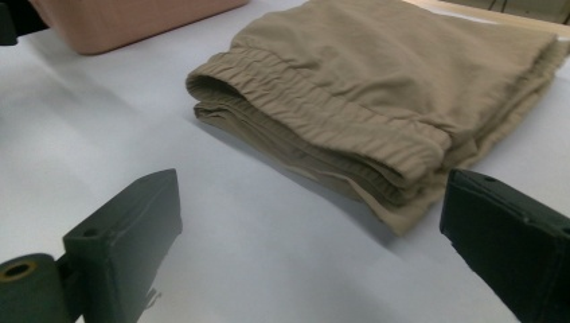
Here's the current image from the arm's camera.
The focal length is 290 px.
- What is the depth value of the point at (475, 221)? A rough figure will do.
- 3 inches
- What's the depth of the shorts at pixel (395, 94) in this frame? A rough figure will do.
- 8 inches
- Compute the depth of the point at (199, 70) in camera coordinates. A rough figure will do.
- 8 inches
